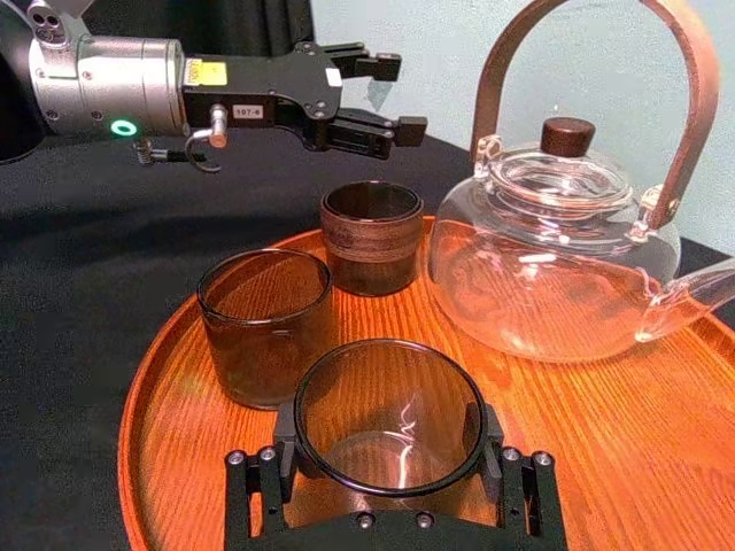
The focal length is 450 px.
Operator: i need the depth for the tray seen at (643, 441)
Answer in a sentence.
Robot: The estimated depth of the tray seen at (643, 441) from the camera is 21.7 centimeters.
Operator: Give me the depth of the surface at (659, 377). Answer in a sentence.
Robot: The estimated depth of the surface at (659, 377) from the camera is 25.1 centimeters.
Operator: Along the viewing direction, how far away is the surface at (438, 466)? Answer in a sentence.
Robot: The distance from the camera to the surface at (438, 466) is 18.5 centimeters.
